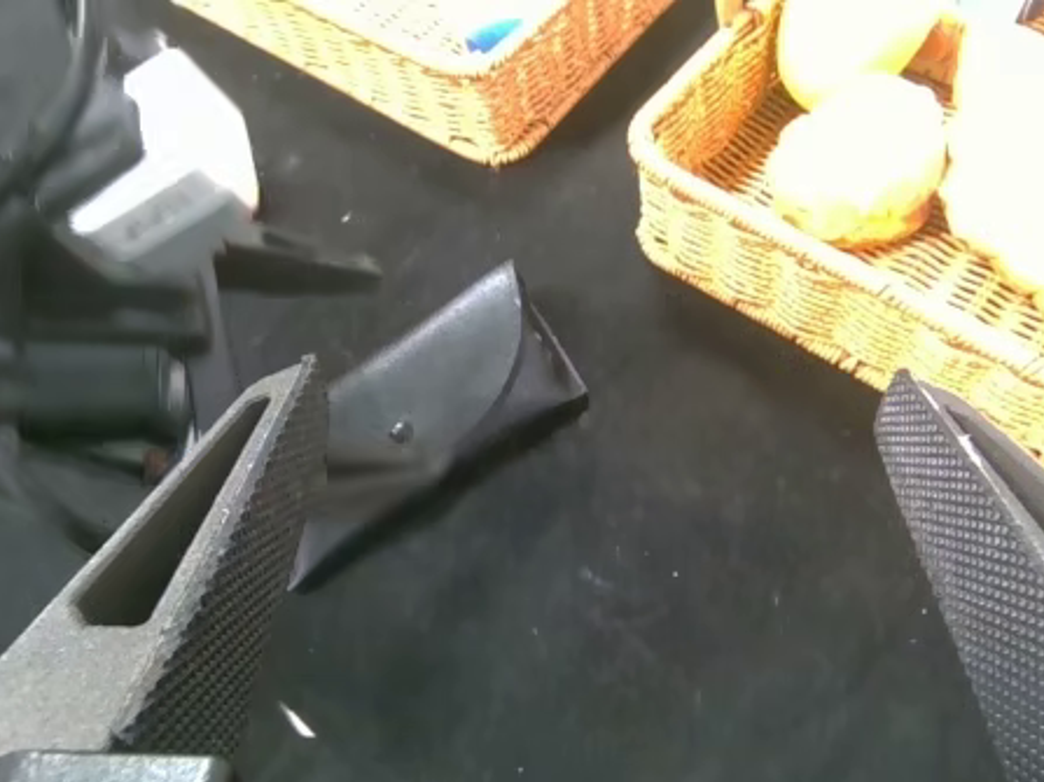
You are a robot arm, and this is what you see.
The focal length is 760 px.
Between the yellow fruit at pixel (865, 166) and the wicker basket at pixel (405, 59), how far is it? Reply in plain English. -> The direct distance between the wicker basket at pixel (405, 59) and the yellow fruit at pixel (865, 166) works out to 9 inches.
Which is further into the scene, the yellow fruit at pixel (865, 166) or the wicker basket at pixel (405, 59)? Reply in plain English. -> In terms of distance to the camera, between the yellow fruit at pixel (865, 166) and the wicker basket at pixel (405, 59) the larger belongs to the wicker basket.
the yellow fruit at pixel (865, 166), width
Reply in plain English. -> The real width of the yellow fruit at pixel (865, 166) is roughly 3 inches.
